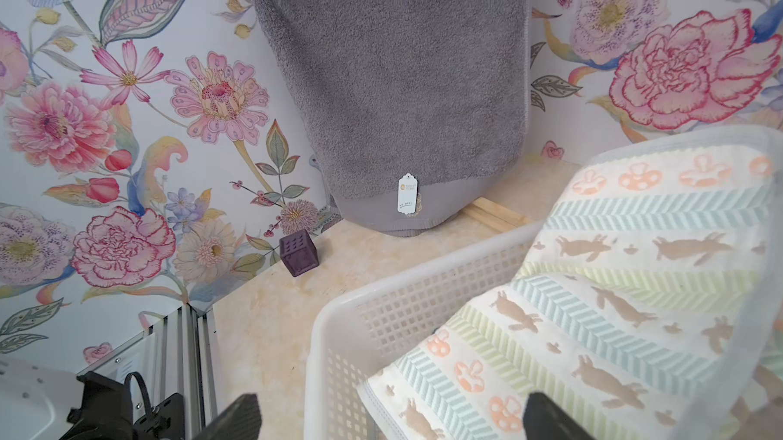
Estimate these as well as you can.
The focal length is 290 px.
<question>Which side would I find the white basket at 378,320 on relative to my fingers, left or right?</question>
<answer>Should be left.</answer>
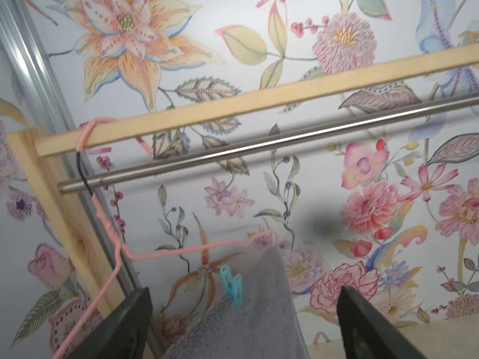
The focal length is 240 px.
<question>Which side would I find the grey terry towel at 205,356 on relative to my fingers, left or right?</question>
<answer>Should be left.</answer>
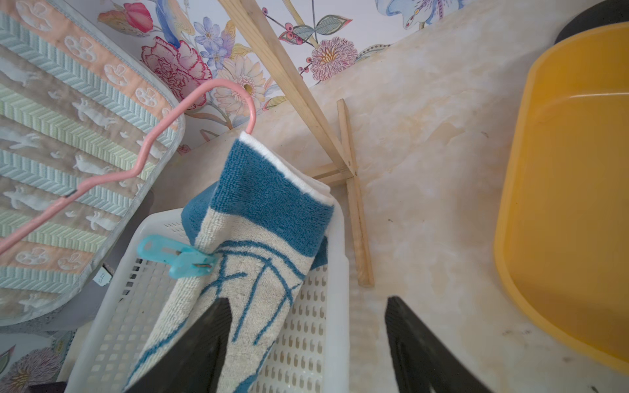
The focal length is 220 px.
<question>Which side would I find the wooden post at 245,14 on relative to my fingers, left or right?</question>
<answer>Should be left.</answer>
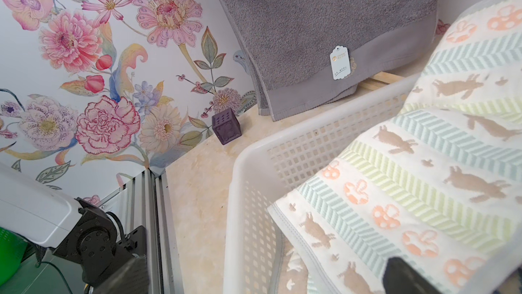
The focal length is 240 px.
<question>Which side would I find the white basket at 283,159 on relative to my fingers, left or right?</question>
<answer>Should be right.</answer>
